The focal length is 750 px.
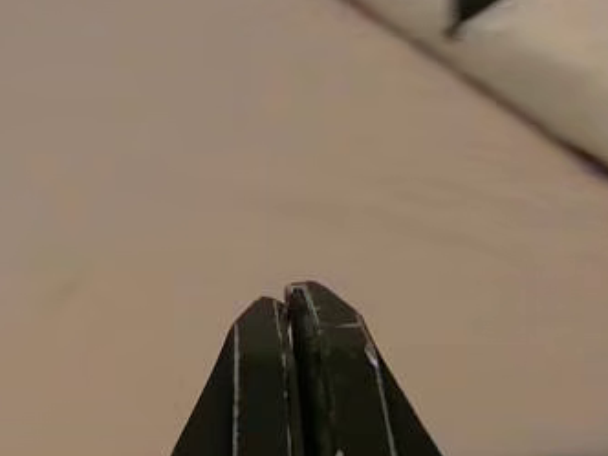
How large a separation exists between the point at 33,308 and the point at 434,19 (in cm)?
49.1

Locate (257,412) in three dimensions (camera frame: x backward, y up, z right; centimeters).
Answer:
(-7.8, -1.9, -0.5)

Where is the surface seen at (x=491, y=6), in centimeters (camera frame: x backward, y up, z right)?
(-72.7, 20.7, 17.3)

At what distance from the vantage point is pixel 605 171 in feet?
2.246

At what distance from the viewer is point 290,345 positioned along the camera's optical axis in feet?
0.291

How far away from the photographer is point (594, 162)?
694 mm

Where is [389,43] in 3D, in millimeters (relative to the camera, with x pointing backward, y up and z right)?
(-801, 192, 87)

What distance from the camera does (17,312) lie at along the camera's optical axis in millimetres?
497

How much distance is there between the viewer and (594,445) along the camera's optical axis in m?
0.497

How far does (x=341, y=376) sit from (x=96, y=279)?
468 mm

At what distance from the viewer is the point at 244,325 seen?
9.2 cm

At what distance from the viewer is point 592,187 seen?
667 millimetres

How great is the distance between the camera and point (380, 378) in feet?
0.265

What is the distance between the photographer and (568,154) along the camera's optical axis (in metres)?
0.696
